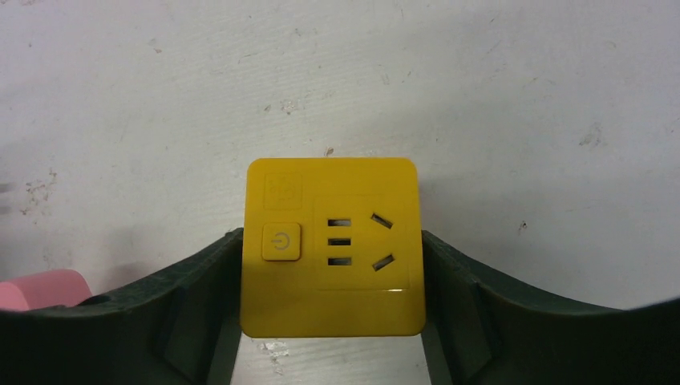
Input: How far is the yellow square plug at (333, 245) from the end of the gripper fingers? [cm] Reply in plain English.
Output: The gap between the jaw tips and the yellow square plug at (333, 245) is about 3.5 cm.
